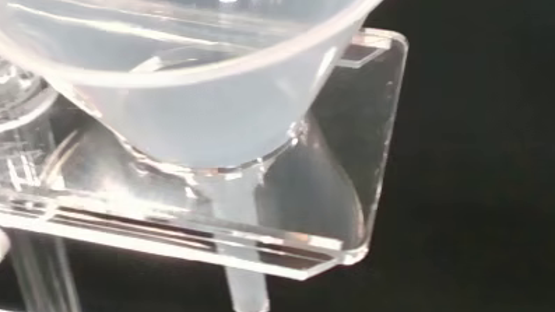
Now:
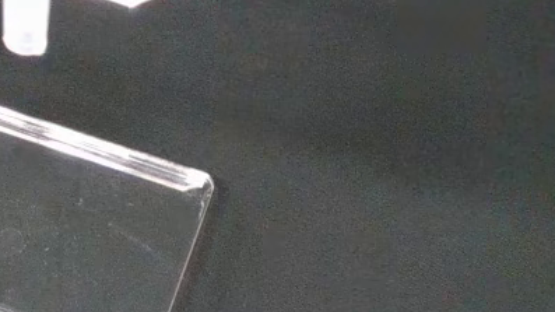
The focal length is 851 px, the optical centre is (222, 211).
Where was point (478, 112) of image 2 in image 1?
out of view
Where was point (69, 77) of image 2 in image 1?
[205, 304]
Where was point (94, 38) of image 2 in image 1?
hidden
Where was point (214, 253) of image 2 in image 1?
out of view
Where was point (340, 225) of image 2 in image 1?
out of view
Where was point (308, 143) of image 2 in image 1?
out of view
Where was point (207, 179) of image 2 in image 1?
out of view
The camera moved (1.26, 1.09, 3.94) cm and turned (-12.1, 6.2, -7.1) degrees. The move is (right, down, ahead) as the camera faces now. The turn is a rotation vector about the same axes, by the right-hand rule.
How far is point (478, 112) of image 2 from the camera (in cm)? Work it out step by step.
Match in image 1: out of view, so can't triangulate
Depth ≈ 37.4 cm
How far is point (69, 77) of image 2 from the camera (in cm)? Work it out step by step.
Match in image 1: (205, 304)
Lens distortion: small
Without the rotation = (205, 304) rotated by (12.1, -6.2, 7.1) degrees = (112, 115)
Disparity in x = 112 - 69 = 43 px
Pixels from centre = 112 - 222 = -110 px
Depth = (focal length * move right - pixels from centre * move ahead) / disparity = (851 * 1.26 - (-110) * 3.94) / 43 = (1072.26 - (-433.4)) / 43 = 1505.66 / 43 = 35.0 cm
